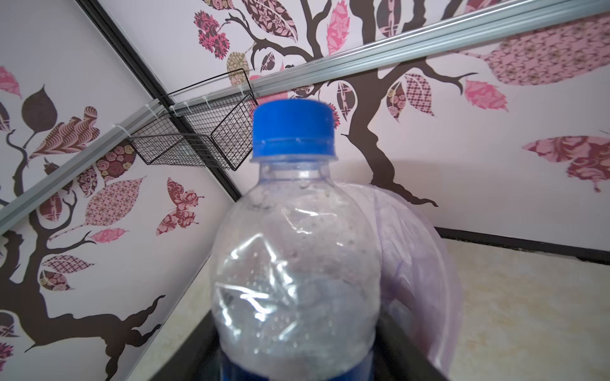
Prompt: How far away does point (481, 284) sit from the point where this was shot?
Response: Roughly 0.420 m

Prompt: Depth to point (475, 137), please.
Response: Roughly 0.385 m

Prompt: How far is point (111, 326) to point (119, 106)?
Response: Roughly 0.567 m

Prompt: What distance is point (220, 66) from the camera at?
Response: Roughly 0.500 m

